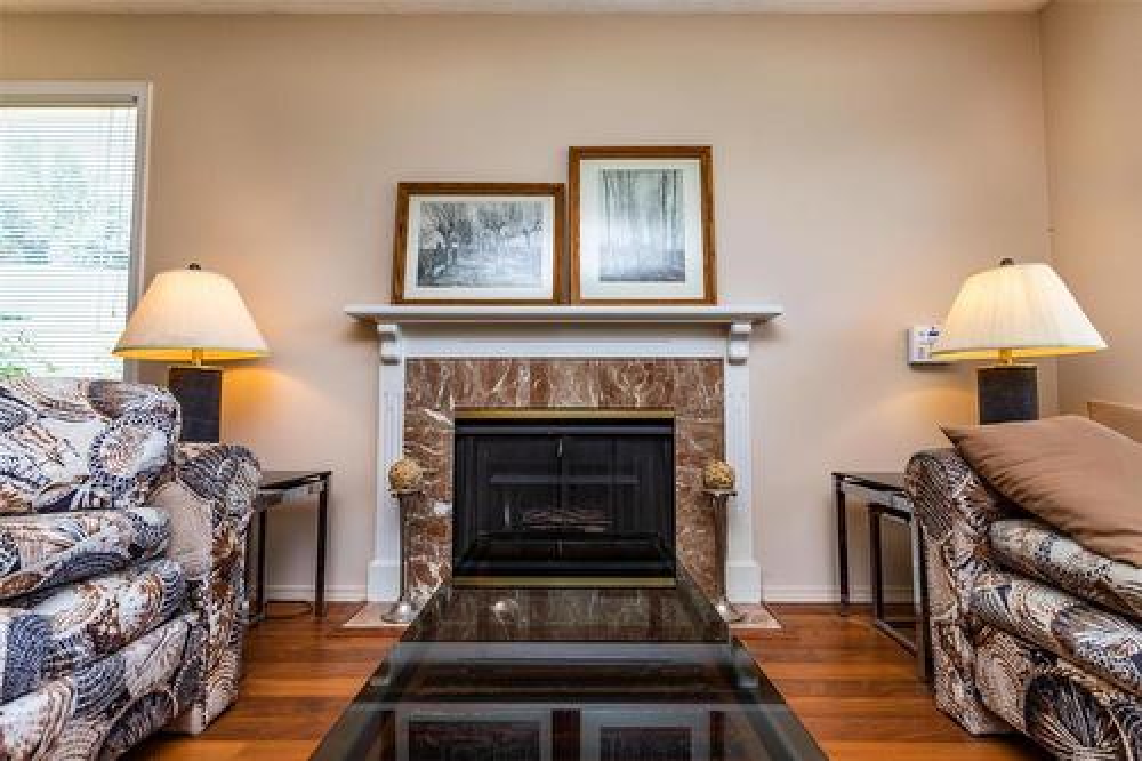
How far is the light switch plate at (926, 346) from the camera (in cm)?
265.4
